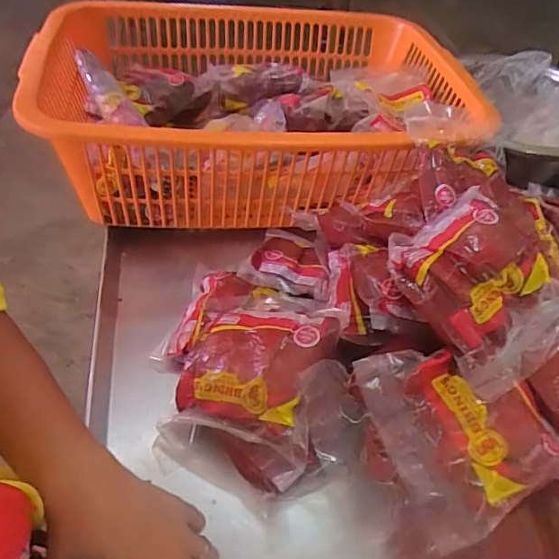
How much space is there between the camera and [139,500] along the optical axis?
34.0 centimetres

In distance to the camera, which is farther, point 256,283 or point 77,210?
point 77,210

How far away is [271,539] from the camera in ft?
1.356

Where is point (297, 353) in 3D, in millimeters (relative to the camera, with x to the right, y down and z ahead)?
(15, 60, 420)

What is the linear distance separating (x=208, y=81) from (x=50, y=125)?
295 mm

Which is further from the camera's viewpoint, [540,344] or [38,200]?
[38,200]

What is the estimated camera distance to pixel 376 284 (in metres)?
0.457

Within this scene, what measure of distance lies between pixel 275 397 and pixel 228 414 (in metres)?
0.047

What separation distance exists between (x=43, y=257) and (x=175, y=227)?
1338 millimetres

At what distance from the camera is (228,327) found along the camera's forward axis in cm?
46.9

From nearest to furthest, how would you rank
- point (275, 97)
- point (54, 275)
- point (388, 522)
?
point (388, 522)
point (275, 97)
point (54, 275)

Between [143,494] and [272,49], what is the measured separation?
678 millimetres

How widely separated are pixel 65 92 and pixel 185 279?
1.052 feet

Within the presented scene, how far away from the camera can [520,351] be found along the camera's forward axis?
0.424 m

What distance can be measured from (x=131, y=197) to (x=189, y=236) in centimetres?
9.5

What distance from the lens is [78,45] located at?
0.662 m

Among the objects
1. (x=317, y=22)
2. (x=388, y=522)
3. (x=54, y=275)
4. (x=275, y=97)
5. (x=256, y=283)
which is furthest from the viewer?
(x=54, y=275)

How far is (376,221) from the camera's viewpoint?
1.631ft

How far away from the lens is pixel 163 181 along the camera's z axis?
0.568 meters

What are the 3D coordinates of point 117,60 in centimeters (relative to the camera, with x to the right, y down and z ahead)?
(-23.3, -31.6, 74.4)

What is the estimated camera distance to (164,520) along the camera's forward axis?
0.338 metres

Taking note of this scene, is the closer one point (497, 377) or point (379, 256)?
point (497, 377)

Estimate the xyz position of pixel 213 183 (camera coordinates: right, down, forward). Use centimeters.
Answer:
(-7.6, -11.0, 58.9)
